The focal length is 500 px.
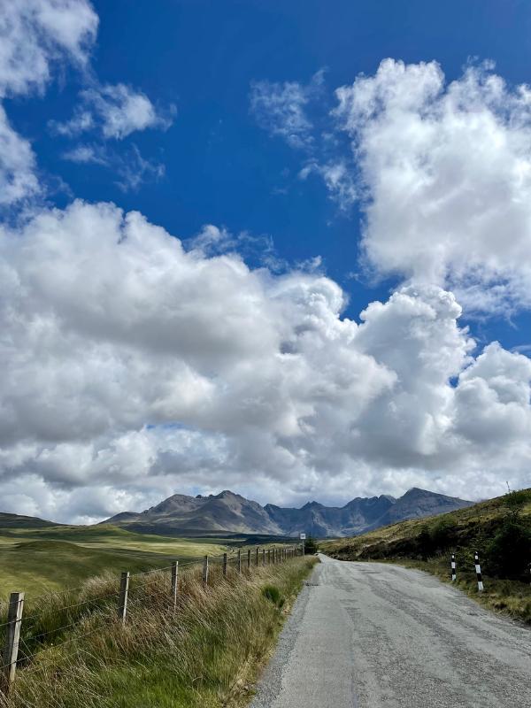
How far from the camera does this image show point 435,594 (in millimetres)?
19781

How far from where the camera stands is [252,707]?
6.80 meters

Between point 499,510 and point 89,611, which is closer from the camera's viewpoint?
point 89,611

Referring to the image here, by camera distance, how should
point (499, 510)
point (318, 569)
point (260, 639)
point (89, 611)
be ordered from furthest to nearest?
point (499, 510) > point (318, 569) > point (89, 611) > point (260, 639)

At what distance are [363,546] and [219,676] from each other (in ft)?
241

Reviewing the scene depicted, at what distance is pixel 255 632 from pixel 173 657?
112 inches

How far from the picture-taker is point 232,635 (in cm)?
937

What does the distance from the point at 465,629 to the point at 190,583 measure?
24.1 feet

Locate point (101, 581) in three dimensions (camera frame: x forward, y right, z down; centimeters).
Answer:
(1509, -496, 689)

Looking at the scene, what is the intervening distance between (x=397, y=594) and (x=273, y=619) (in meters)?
8.77

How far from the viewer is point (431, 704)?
684 cm

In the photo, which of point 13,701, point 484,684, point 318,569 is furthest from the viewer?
point 318,569

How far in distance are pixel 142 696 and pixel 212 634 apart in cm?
340

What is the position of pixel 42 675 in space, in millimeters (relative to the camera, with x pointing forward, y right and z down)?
(7508, -3362, 4840)

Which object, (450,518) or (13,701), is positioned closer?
(13,701)

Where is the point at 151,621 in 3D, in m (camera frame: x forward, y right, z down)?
(9.94, -2.26, 5.33)

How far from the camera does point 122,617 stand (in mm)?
10219

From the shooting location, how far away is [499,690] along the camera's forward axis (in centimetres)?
739

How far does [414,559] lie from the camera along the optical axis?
152ft

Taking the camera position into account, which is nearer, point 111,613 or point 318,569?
point 111,613

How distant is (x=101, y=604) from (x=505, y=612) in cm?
1178

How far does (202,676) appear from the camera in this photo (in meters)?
7.14

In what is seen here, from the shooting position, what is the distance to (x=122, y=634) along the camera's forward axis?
8.91 metres
